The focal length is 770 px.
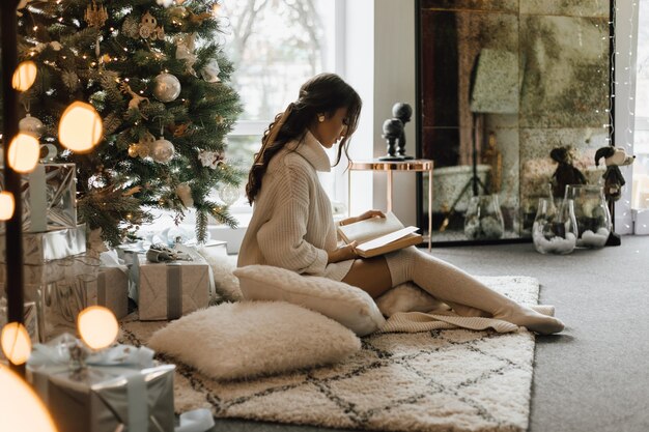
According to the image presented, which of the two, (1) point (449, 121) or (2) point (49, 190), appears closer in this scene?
(2) point (49, 190)

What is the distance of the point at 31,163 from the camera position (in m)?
1.23

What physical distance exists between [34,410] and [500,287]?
2.08 metres

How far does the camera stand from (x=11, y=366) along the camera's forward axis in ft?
4.17

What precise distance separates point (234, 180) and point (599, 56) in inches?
95.8

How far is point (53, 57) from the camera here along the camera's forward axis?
2.50 meters

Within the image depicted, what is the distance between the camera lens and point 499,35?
4148 mm

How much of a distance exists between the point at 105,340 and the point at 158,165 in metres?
1.38

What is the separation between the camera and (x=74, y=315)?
2.29 metres

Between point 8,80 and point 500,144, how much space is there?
11.1 ft

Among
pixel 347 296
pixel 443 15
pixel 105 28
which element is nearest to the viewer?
pixel 347 296

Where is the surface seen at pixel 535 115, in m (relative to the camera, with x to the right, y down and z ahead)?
(1.16, -0.55, 4.24)

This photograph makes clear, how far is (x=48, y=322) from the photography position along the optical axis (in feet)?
7.39

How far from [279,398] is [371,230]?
995mm

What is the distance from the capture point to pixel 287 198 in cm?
227

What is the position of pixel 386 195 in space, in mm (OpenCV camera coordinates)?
(338, -114, 4230)

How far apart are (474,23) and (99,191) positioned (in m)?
2.37

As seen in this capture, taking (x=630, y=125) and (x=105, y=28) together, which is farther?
(x=630, y=125)

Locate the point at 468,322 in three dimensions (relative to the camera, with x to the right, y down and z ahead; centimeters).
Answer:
(44, 33, 236)

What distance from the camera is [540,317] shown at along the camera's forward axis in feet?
7.63

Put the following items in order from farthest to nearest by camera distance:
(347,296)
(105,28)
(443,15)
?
(443,15) → (105,28) → (347,296)

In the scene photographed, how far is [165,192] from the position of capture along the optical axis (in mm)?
2850

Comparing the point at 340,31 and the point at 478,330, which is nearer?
the point at 478,330
